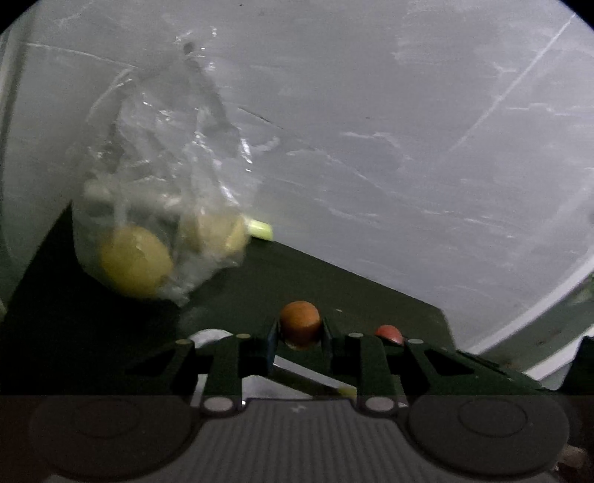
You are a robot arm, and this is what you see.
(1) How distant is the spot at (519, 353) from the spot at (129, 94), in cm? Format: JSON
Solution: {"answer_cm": 168.7}
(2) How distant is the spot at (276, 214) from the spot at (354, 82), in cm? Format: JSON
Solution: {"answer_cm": 18.7}
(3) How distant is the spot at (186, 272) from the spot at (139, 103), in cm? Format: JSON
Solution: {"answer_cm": 15.5}
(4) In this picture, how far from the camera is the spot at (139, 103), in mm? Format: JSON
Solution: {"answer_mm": 174}
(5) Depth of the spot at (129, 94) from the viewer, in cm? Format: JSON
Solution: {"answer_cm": 17.3}
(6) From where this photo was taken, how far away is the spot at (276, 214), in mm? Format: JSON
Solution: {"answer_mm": 349}
